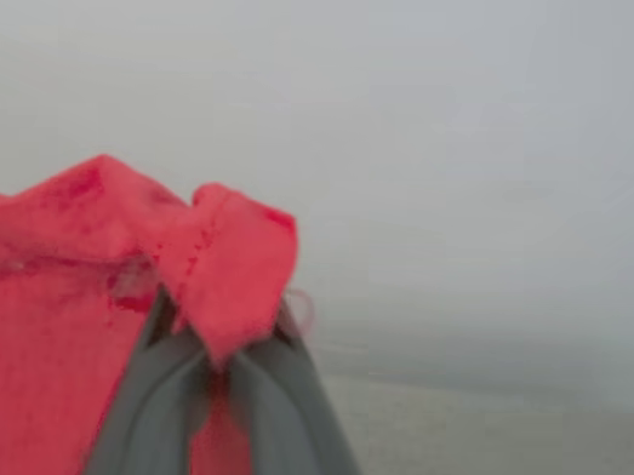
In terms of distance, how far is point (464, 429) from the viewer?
394 mm

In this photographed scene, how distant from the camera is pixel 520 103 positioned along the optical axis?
0.45m

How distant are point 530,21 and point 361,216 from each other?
0.19m

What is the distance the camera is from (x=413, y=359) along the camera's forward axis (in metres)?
0.62

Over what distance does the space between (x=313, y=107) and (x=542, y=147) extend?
0.17 metres

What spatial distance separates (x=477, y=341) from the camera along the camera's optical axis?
0.60 meters

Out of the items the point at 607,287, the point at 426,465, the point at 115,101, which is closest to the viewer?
the point at 426,465

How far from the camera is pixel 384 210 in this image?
506 mm

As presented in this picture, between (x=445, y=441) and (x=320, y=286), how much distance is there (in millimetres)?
209

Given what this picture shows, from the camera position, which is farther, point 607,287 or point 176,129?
point 607,287

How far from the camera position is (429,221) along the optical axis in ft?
1.68

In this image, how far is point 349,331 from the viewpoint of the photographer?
600mm

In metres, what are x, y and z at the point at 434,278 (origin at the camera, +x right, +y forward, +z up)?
(0.102, 0.554, -0.035)

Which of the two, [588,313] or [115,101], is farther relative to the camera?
[588,313]

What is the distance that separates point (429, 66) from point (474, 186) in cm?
11.0

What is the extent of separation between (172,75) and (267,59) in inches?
2.82

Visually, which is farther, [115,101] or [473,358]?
[473,358]

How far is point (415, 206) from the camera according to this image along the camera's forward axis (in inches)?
19.80

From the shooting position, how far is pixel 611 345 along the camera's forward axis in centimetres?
60.2

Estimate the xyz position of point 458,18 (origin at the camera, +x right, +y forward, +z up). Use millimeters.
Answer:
(92, 407, 145)

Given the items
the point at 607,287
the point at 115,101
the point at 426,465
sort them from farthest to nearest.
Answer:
the point at 607,287, the point at 115,101, the point at 426,465

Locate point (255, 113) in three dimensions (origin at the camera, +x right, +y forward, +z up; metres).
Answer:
(-0.047, 0.448, 0.095)

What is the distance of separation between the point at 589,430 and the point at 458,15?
28.0 centimetres
